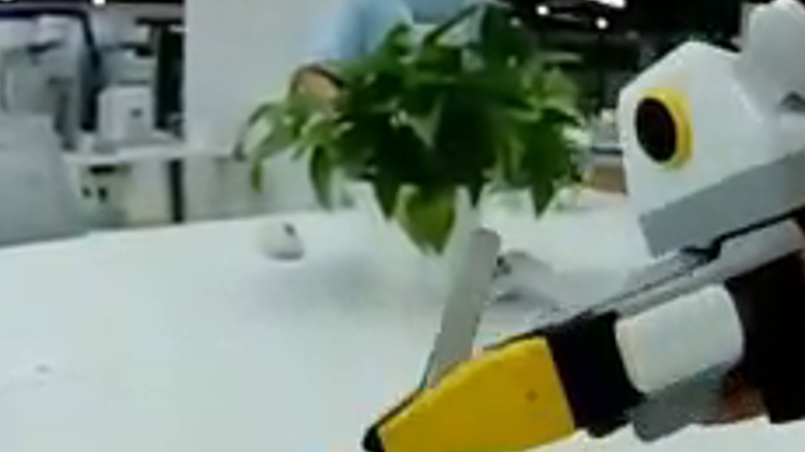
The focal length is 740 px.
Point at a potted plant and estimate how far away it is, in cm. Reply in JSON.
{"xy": [453, 113], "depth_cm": 75.0}
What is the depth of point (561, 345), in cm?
18.0
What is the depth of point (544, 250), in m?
1.120
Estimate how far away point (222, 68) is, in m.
3.622
